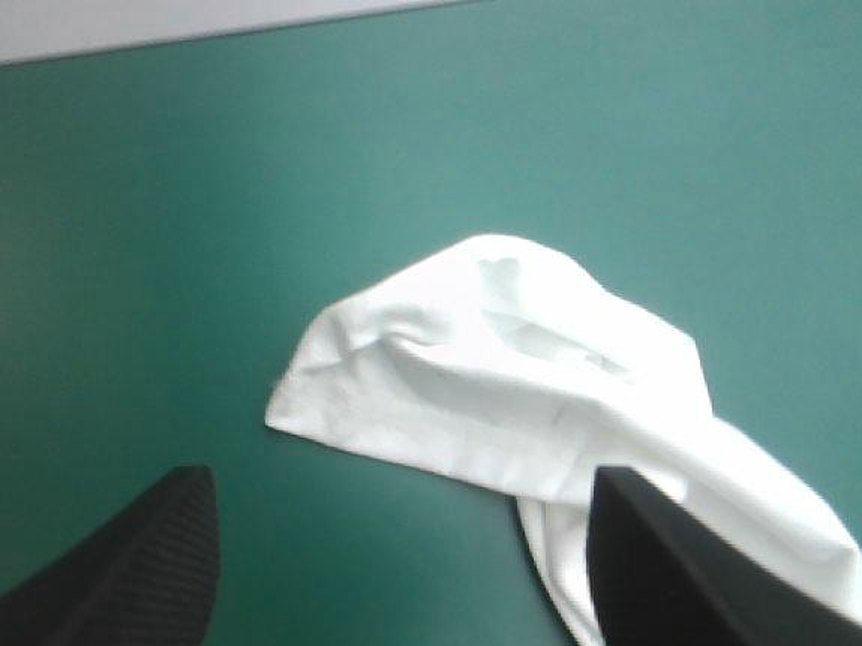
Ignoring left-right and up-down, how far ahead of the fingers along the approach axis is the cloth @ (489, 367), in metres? 0.159
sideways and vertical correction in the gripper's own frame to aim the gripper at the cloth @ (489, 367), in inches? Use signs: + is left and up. (-1.3, -1.8)
